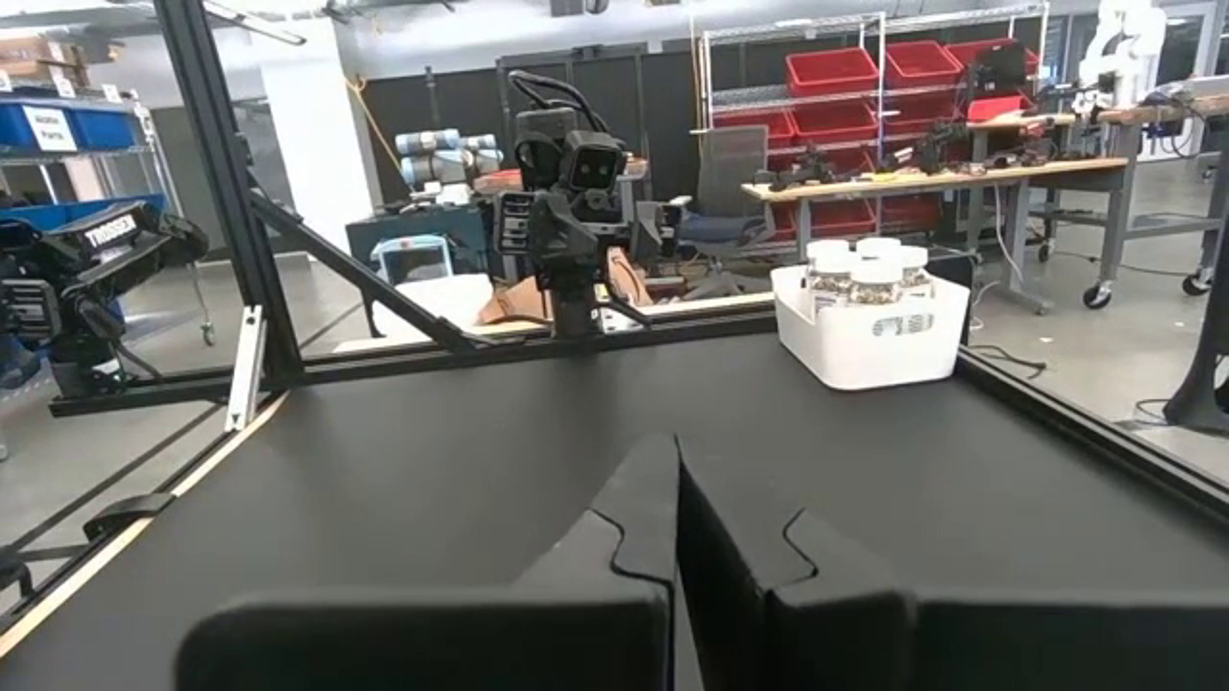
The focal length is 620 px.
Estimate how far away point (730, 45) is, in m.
4.13
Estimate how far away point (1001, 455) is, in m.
0.45
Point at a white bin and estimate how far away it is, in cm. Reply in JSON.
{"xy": [874, 336], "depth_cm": 55.9}
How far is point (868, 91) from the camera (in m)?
3.90
